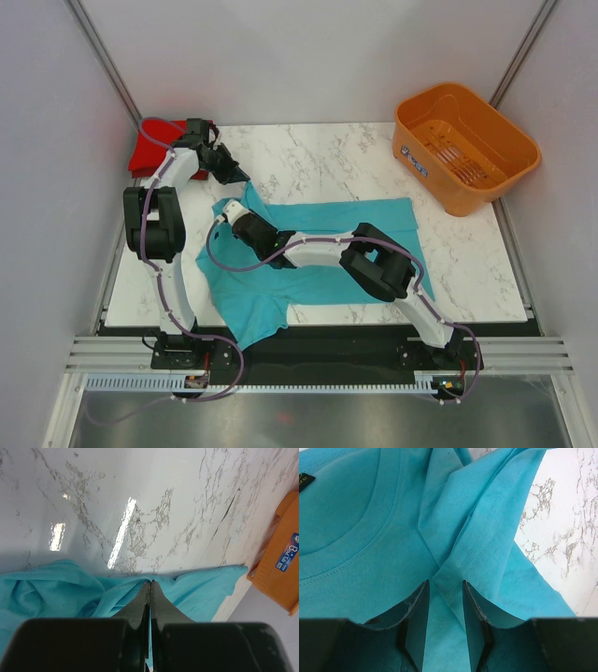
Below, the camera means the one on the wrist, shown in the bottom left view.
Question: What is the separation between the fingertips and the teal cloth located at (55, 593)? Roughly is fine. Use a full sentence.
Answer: From the fingertips, the distance to the teal cloth located at (55, 593) comes to 9 cm.

